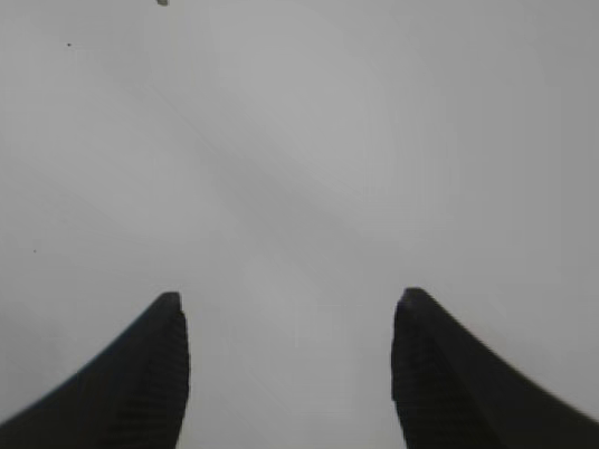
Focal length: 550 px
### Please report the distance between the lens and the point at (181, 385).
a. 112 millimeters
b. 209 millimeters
a

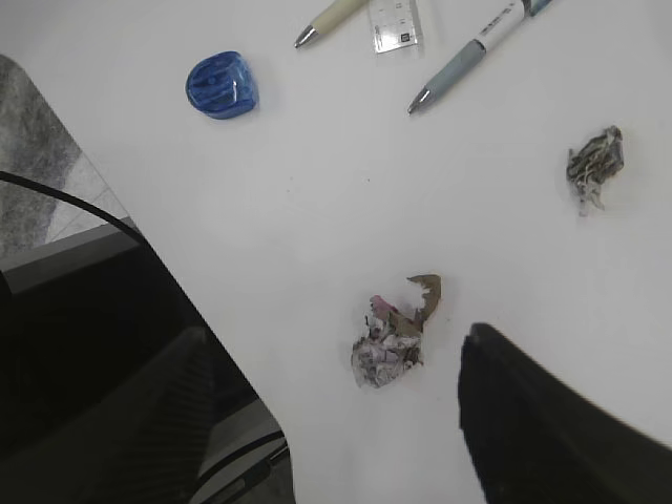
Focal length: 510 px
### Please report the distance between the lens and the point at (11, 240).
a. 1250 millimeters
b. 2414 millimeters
a

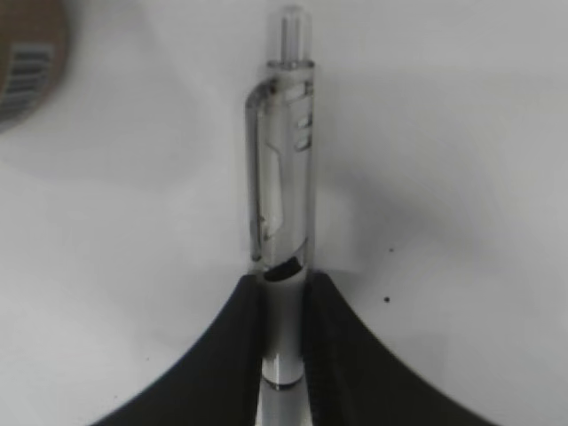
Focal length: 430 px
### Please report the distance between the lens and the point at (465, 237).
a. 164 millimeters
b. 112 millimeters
b

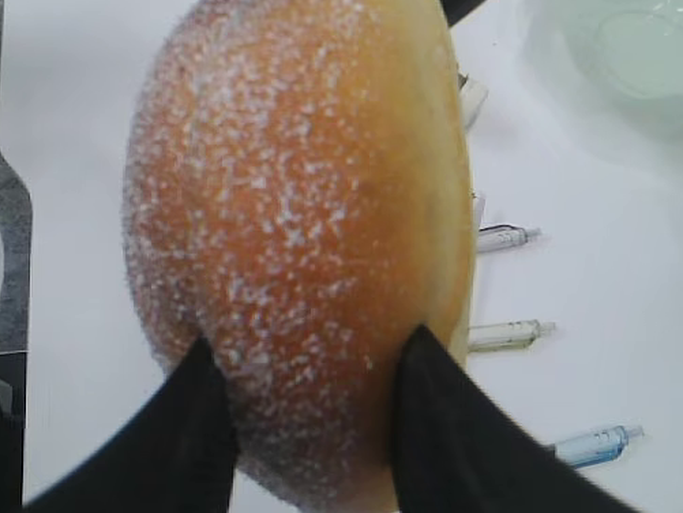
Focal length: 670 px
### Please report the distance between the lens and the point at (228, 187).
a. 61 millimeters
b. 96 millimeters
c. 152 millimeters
b

